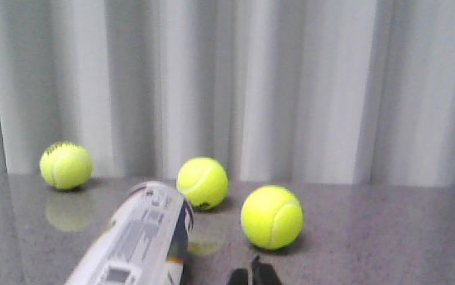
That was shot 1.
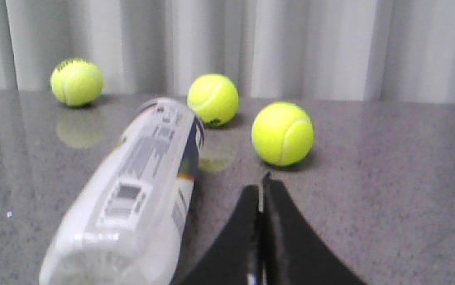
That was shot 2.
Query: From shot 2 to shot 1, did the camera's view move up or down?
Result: up
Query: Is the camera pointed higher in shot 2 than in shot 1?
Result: no
